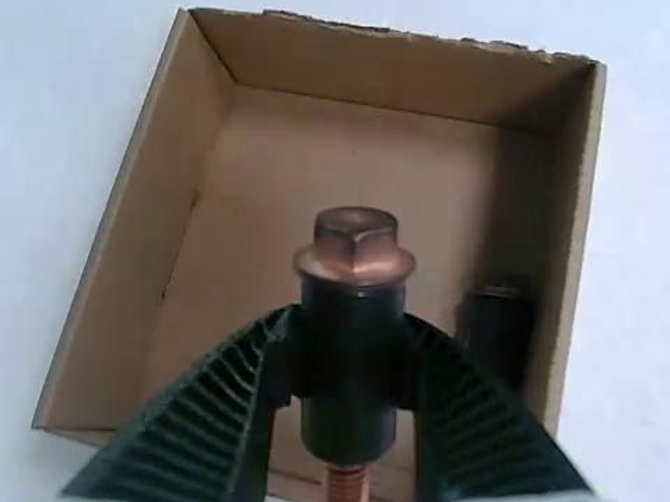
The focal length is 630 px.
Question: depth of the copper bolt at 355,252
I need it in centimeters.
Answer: 11.7 cm

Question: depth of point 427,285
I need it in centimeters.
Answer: 24.0 cm

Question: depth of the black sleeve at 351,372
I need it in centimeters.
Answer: 12.6 cm

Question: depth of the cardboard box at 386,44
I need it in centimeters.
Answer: 22.1 cm

